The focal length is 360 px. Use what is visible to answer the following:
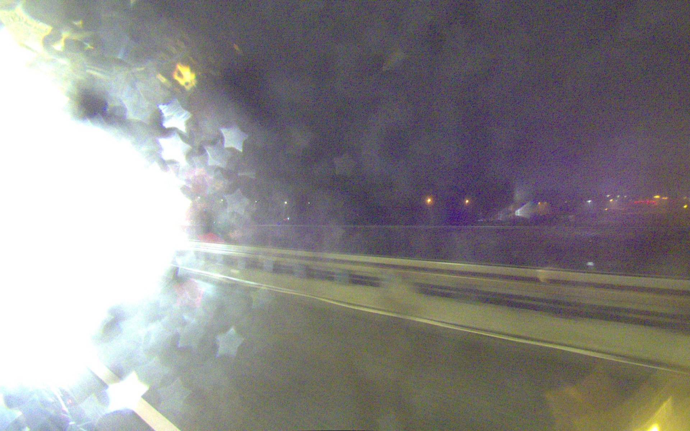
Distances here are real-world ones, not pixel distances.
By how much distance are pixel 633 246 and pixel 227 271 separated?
9372 millimetres

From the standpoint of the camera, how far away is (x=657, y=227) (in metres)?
6.17

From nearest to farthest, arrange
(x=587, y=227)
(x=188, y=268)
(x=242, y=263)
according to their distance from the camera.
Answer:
(x=587, y=227) < (x=242, y=263) < (x=188, y=268)

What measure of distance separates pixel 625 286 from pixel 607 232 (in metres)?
2.93

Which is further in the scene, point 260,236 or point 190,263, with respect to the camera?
point 260,236

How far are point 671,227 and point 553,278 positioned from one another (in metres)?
3.32

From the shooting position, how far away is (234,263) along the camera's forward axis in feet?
38.3

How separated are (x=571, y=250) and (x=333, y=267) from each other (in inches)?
186

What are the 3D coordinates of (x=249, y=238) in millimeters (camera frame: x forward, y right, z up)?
(15221, -3845, -1001)

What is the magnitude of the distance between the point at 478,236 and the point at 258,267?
618 cm

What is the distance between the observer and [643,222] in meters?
6.39

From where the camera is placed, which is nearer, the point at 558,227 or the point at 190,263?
the point at 558,227

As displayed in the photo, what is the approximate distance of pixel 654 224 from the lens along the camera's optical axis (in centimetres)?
625

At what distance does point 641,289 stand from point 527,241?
11.6 feet

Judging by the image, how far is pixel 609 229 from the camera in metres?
6.70

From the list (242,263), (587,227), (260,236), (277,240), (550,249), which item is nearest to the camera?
(587,227)

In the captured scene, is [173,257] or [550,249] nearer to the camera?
[550,249]

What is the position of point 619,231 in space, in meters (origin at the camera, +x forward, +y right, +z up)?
(6.59, 5.13, -0.30)

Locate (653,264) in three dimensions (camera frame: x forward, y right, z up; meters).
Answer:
(6.18, 5.41, -0.84)

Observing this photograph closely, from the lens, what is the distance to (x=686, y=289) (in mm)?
3865

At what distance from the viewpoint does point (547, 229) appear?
7.42 meters

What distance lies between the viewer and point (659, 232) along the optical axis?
20.5 ft

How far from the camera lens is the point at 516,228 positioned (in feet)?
25.5
